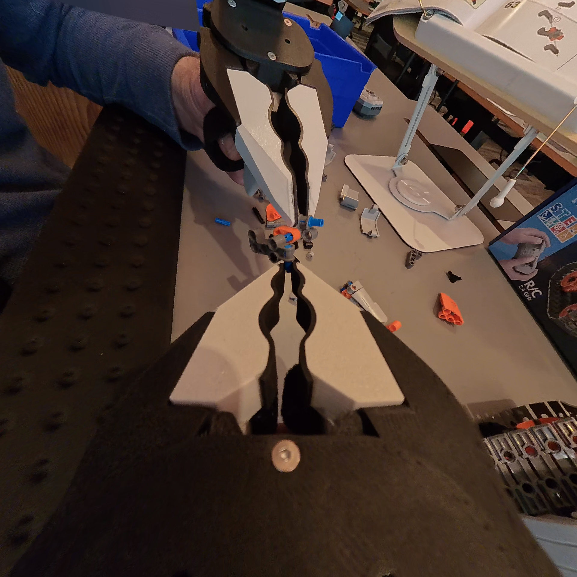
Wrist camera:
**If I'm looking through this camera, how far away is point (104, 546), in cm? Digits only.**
3.8

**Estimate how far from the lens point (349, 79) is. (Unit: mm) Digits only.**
406

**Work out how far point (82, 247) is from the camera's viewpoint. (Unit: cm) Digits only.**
18.8

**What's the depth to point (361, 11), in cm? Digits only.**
301.1

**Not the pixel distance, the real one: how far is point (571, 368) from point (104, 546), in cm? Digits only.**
42.3

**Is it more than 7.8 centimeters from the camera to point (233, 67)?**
yep

